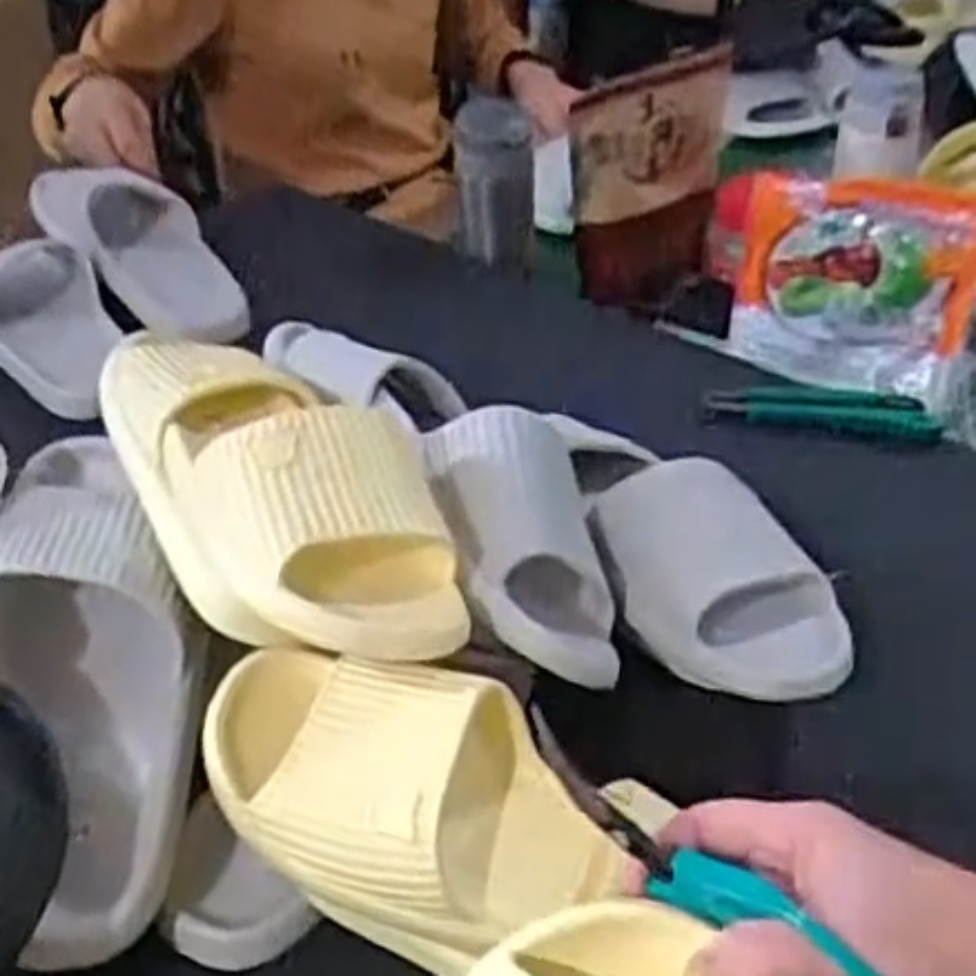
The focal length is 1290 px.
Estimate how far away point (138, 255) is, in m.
1.074
